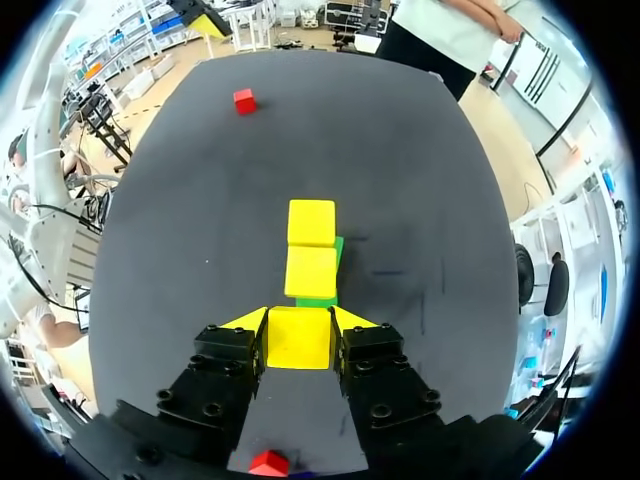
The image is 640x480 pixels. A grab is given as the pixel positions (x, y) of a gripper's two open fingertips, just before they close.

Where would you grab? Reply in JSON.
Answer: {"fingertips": [[230, 109], [260, 101]]}

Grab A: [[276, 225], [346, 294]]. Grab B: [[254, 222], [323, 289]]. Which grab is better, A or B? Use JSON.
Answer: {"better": "A", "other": "finger_hits_object"}

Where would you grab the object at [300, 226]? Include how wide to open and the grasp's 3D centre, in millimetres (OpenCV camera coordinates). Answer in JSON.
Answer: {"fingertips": [[275, 255], [344, 256]], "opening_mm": 52, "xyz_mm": [3, 18, 159]}

